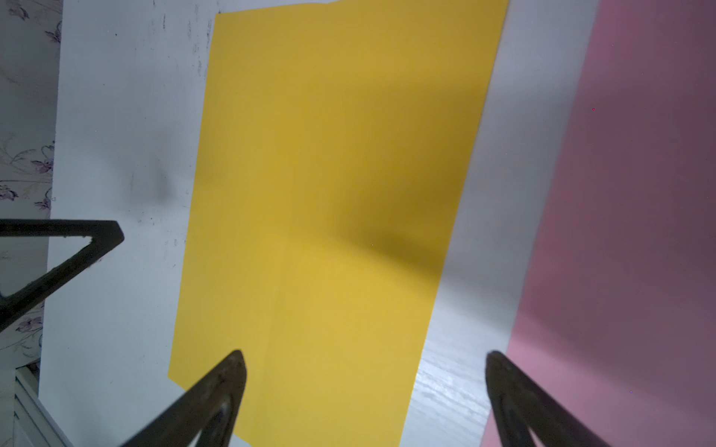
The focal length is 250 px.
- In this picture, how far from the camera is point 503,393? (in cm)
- 8.2 cm
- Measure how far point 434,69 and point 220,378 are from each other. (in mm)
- 160 mm
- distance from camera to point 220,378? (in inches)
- 3.2 in
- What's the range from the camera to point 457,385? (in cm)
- 13.2 cm
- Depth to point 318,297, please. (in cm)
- 16.5 cm
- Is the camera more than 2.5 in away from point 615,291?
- yes
